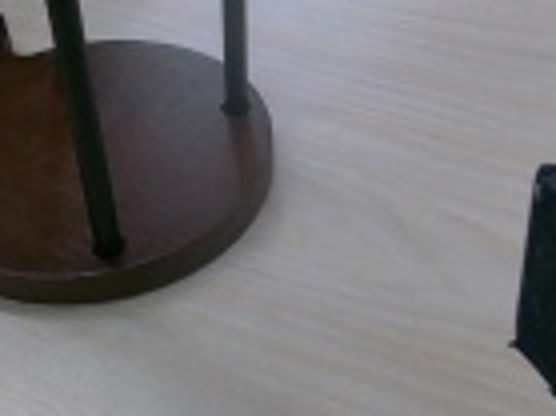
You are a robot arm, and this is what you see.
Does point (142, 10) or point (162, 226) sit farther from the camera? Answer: Point (142, 10).
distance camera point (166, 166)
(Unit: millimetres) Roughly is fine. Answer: 236 millimetres.
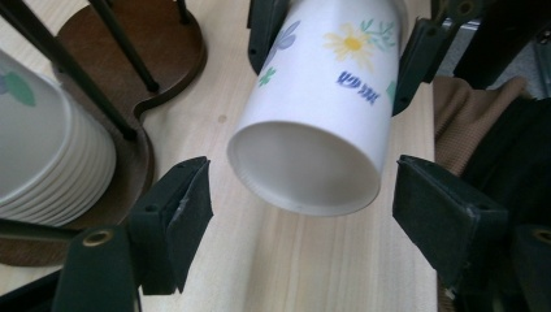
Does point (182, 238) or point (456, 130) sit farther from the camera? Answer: Point (456, 130).
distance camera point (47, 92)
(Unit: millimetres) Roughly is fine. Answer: 121 millimetres.
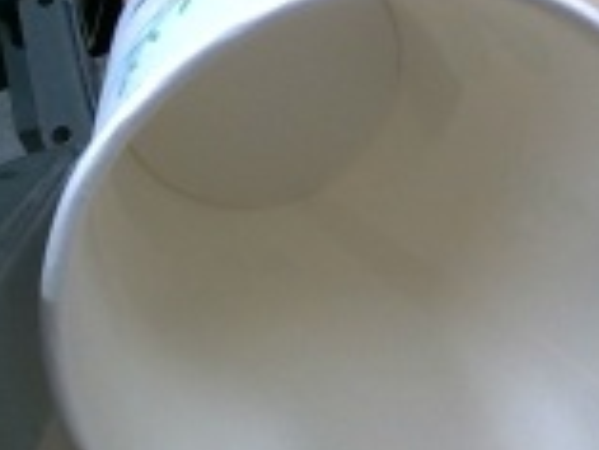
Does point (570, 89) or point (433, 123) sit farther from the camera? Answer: Point (433, 123).
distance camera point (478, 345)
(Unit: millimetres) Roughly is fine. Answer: 116 millimetres.
